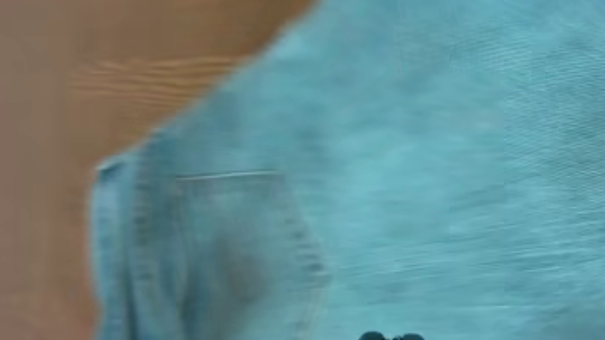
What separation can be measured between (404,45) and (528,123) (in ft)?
0.208

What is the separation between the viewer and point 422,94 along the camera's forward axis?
0.186 metres

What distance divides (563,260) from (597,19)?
62mm

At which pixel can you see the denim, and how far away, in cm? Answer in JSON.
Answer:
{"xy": [534, 147], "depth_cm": 14.4}

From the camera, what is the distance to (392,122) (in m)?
0.201

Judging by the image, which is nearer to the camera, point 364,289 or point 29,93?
point 364,289

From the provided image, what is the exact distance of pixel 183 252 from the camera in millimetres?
374

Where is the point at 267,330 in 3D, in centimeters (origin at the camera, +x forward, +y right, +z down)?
(29.4, -1.7, 8.3)

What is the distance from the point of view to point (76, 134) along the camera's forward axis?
705mm

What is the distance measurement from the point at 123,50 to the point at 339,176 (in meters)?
0.404

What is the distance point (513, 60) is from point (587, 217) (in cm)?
4.9

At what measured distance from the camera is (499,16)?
0.508 ft

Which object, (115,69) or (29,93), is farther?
(29,93)

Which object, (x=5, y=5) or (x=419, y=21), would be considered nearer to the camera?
(x=419, y=21)

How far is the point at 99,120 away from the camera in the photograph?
62.2cm

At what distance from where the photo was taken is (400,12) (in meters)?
0.195

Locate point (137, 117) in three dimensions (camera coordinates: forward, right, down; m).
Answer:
(0.526, -0.145, -0.048)

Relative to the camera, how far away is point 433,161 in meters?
0.181
